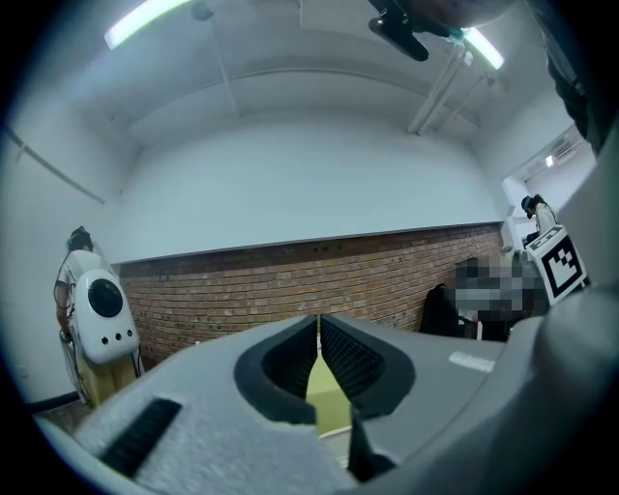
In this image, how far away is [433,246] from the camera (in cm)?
121.2

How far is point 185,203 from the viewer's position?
1.001 meters

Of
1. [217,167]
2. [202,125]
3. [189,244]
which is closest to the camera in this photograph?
[189,244]

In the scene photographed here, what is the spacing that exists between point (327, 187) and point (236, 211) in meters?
0.728

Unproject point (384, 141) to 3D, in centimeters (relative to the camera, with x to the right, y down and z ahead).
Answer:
(80.2, -114.5, 133.5)

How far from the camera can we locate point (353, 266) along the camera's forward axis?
1.116 meters

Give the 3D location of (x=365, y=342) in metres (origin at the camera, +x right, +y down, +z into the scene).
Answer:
(0.027, 0.050, 0.063)

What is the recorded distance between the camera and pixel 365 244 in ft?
3.833

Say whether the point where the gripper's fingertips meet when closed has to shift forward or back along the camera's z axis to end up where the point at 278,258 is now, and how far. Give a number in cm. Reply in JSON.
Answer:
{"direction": "forward", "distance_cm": 98.6}

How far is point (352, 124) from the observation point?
1.364 meters

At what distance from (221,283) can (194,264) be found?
12.48 inches

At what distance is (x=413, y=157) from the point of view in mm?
1324

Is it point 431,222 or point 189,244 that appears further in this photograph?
point 431,222

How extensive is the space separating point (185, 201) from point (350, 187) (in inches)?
56.12

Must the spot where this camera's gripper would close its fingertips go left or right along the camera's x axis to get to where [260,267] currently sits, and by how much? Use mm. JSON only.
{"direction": "left", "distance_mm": 402}

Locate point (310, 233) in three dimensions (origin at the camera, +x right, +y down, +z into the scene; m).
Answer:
(-0.010, -0.074, 1.014)

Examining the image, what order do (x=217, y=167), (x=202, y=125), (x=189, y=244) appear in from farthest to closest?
(x=202, y=125)
(x=217, y=167)
(x=189, y=244)

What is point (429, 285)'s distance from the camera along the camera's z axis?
1.106 m

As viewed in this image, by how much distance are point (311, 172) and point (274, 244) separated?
665mm

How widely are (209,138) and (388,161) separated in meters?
1.920

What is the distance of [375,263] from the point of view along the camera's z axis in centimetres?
113.3

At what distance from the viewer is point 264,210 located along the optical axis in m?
1.030

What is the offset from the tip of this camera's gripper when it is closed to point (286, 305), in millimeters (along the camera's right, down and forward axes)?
(-195, 392, 901)

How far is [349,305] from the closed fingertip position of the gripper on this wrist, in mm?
1048

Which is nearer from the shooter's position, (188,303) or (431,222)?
(188,303)

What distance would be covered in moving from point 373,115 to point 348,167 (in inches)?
45.95

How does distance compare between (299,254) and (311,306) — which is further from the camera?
(299,254)
